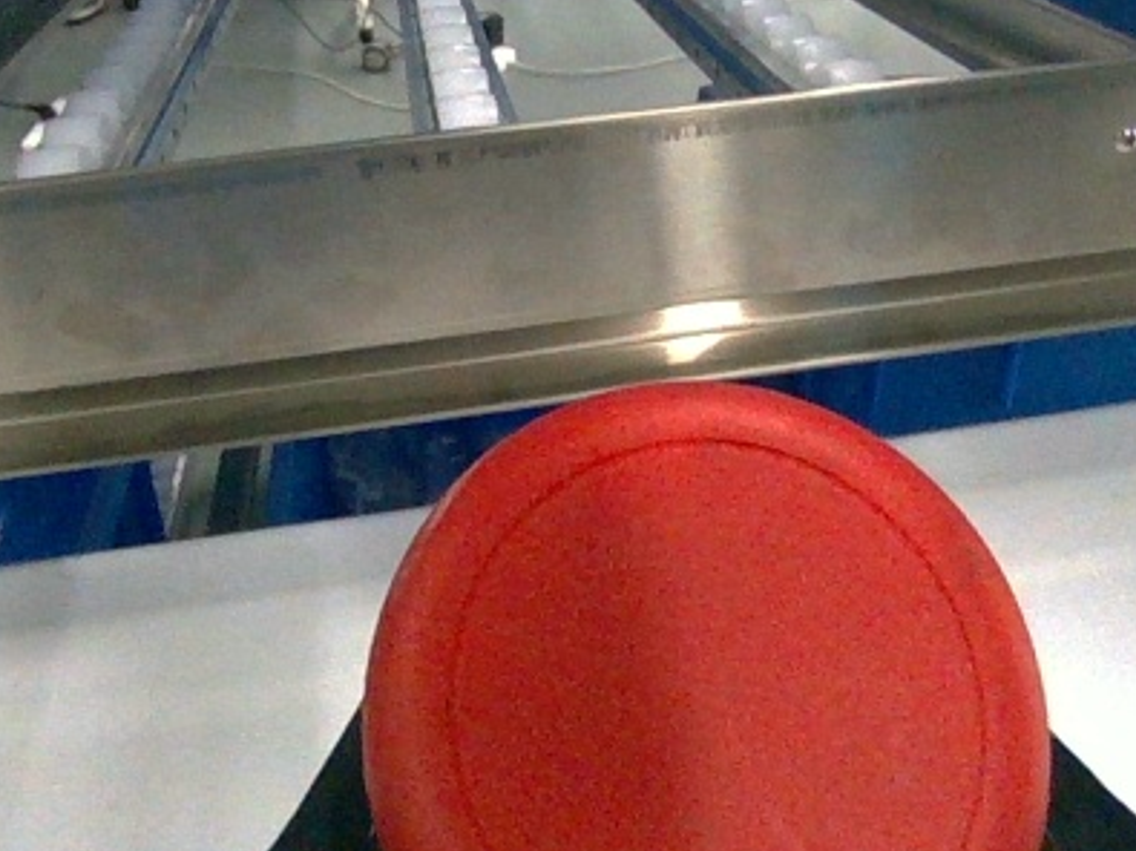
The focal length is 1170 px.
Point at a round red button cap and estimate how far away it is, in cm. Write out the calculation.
Pixel: (706, 720)
Endpoints: (369, 685), (1039, 685)
Apparent span = 1039 - 369 = 670 px
Physical span ≈ 3.8 cm
Distance from the camera = focal length * physical span / apparent span = 1170 * 3.8 / 670 = 6.6 cm
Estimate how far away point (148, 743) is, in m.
0.381
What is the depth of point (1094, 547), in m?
0.430
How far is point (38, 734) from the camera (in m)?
0.385
